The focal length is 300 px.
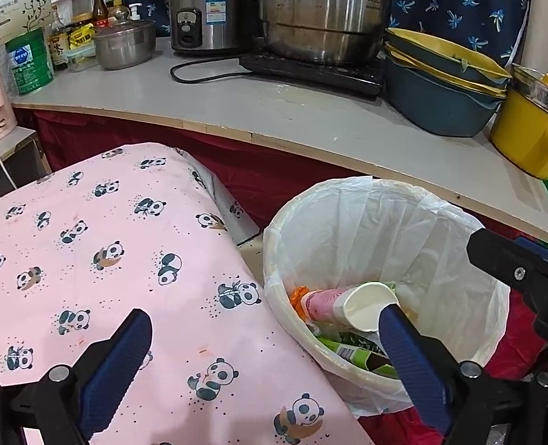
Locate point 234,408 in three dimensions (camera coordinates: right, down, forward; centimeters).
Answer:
(-2.6, 12.7, 17.8)

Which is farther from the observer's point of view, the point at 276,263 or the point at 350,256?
the point at 350,256

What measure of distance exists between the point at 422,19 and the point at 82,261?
937 mm

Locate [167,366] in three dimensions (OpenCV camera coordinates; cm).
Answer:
(-7.8, 10.8, 19.8)

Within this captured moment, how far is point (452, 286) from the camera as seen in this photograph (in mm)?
322

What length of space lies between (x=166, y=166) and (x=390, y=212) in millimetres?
292

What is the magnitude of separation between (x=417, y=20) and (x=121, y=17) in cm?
81.7

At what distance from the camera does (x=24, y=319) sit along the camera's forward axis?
20.7 centimetres

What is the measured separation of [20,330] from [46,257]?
9.1 cm

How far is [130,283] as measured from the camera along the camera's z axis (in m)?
0.249

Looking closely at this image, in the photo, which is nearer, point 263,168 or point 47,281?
point 47,281

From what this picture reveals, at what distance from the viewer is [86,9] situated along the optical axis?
795mm

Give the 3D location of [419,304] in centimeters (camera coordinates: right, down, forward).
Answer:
(20.3, 11.4, 37.8)

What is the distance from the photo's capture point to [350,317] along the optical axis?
0.267m

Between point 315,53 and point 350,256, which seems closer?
point 350,256

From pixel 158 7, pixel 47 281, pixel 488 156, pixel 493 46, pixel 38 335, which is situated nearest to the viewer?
pixel 38 335

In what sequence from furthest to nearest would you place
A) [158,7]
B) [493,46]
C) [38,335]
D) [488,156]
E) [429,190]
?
[158,7]
[493,46]
[488,156]
[429,190]
[38,335]

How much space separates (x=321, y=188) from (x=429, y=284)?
196 millimetres

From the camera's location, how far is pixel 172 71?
0.577 meters

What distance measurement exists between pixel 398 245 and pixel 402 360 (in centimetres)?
31.5

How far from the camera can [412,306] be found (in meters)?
0.388

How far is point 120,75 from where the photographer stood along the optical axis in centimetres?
61.3

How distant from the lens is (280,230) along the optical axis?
0.286 metres
